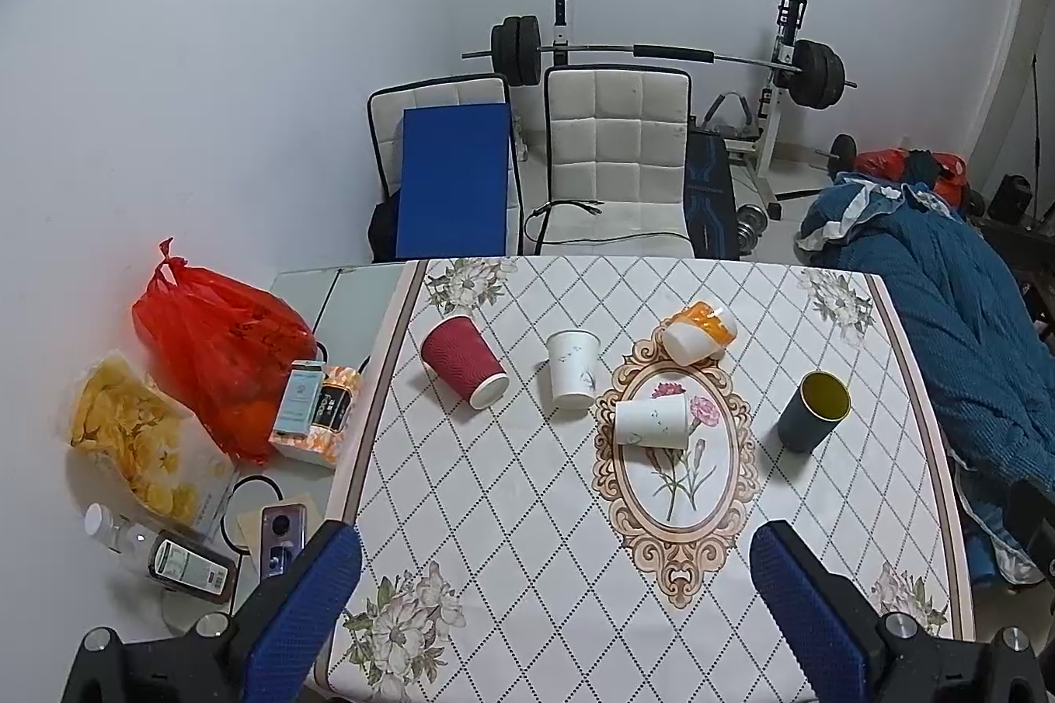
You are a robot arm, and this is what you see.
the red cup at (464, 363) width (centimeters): 8.0
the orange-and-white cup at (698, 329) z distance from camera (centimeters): 62.8
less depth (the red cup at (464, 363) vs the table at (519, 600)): table
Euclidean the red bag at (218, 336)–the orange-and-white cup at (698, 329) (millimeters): 666
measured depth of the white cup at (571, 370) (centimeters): 61.2
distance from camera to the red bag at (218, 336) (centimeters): 54.2
